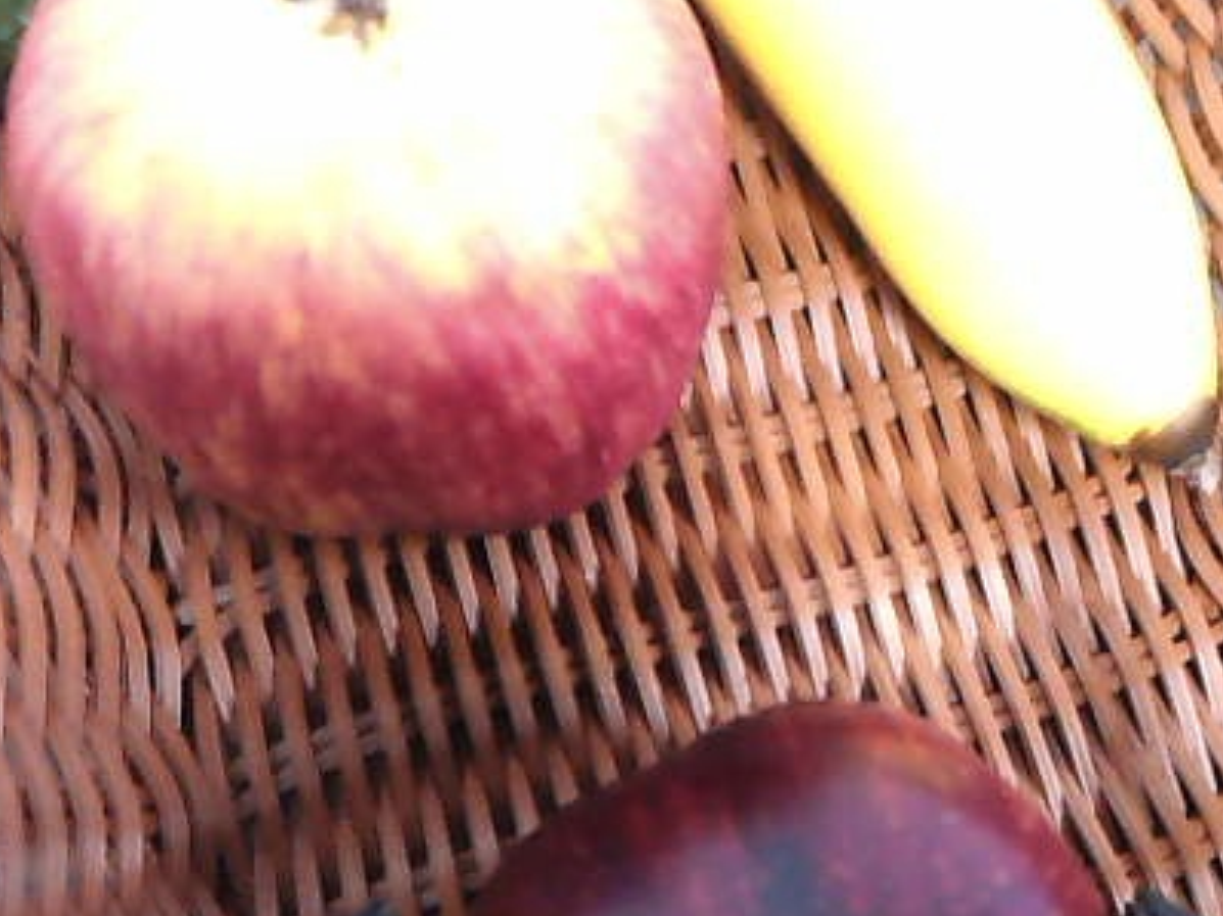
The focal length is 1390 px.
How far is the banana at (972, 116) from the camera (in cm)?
16.1
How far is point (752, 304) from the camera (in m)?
0.190
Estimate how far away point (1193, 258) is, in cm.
16.5
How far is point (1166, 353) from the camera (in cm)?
16.3
